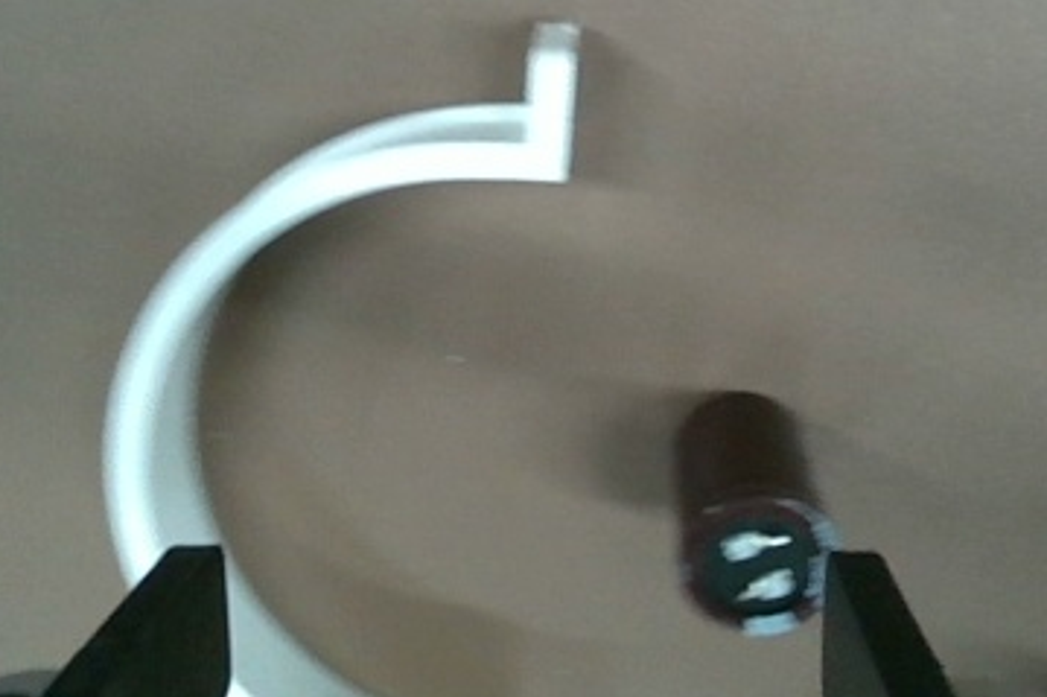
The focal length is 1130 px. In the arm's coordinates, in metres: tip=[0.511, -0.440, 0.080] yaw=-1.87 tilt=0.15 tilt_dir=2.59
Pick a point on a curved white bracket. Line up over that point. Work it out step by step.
Curved white bracket: pixel (179, 421)
Spot straight below the gripper: (563, 388)
Gap right in the picture ~ -0.083 m
Gap up in the picture ~ -0.005 m
Picture right, in the arm's axes = (cos(yaw), sin(yaw)) = (cos(-1.87), sin(-1.87)) = (-0.295, -0.956)
Picture up, in the arm's axes = (-sin(yaw), cos(yaw)) = (0.956, -0.295)
Move = gap right * picture right + gap up * picture up = -0.083 * (-0.295, -0.956) + (-0.005) * (0.956, -0.295) = (0.020, 0.081) m
New position = tip + move = (0.511, -0.440) + (0.020, 0.081) = (0.531, -0.359) m
Length of the move = sqrt(0.020**2 + 0.081**2) = 0.083 m
Lined up already (within 0.02 m)? 0.083 >= 0.02, so no
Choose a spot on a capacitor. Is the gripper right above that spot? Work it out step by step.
Capacitor: pixel (750, 505)
Spot straight below the gripper: (563, 388)
Gap right in the picture ~ 0.037 m
Gap up in the picture ~ -0.004 m
Picture right, in the arm's axes = (cos(yaw), sin(yaw)) = (cos(-1.87), sin(-1.87)) = (-0.295, -0.956)
Picture up, in the arm's axes = (-sin(yaw), cos(yaw)) = (0.956, -0.295)
Move = gap right * picture right + gap up * picture up = 0.037 * (-0.295, -0.956) + (-0.004) * (0.956, -0.295) = (-0.015, -0.034) m
New position = tip + move = (0.511, -0.440) + (-0.015, -0.034) = (0.496, -0.474) m
Length of the move = sqrt((-0.015)**2 + (-0.034)**2) = 0.037 m
Lined up (within 0.02 m)? 0.037 >= 0.02, so no
